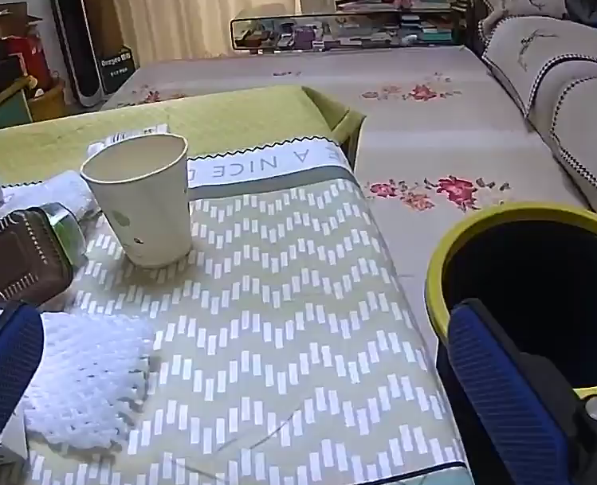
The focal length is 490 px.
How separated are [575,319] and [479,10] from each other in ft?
7.058

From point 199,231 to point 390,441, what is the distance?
236mm

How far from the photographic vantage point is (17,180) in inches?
19.33

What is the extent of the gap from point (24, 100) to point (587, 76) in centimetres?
241.0

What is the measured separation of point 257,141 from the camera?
1.658 ft

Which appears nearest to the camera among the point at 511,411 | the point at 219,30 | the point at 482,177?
the point at 511,411

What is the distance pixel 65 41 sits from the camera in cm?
225.1

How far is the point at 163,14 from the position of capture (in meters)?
2.742

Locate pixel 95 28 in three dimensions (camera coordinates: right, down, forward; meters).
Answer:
(-1.174, -1.229, 2.471)

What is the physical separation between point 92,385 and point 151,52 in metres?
3.058

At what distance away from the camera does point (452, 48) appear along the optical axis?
2.347m

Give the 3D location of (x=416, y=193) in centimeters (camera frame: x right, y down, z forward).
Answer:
(33.4, -13.0, 135.2)

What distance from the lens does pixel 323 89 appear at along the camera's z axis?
6.664 feet

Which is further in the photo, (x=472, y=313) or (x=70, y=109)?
(x=70, y=109)

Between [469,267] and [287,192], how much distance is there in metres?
0.194

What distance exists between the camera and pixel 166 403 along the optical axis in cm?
27.4

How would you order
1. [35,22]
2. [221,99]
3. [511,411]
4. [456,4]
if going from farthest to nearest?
[456,4], [35,22], [221,99], [511,411]

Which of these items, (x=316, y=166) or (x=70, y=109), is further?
(x=70, y=109)

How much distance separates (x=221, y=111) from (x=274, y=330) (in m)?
0.317

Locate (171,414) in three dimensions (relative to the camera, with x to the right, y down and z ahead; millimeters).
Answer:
(-71, 102, 268)

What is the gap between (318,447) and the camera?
0.817 feet

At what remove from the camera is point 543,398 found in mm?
74

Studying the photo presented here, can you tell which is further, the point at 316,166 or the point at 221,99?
the point at 221,99
